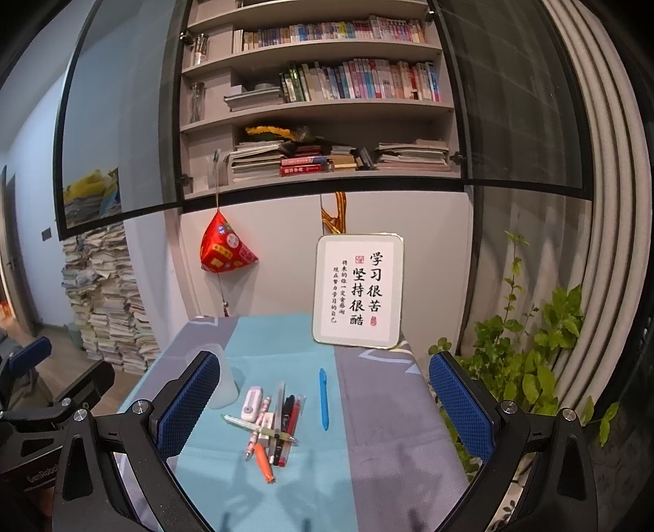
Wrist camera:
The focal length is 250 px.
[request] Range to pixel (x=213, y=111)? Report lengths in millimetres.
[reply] The camera is 737mm from pixel (x=213, y=111).
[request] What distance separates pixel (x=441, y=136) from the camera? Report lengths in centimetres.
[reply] Roughly 82.3cm from the viewpoint.
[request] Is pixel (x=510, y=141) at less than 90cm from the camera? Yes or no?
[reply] yes
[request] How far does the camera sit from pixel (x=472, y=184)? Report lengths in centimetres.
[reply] It's roughly 72.2cm from the lens.
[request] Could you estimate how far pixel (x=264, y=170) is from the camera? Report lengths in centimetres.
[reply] It's roughly 79.9cm from the lens.
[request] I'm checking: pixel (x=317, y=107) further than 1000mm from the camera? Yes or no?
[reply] no
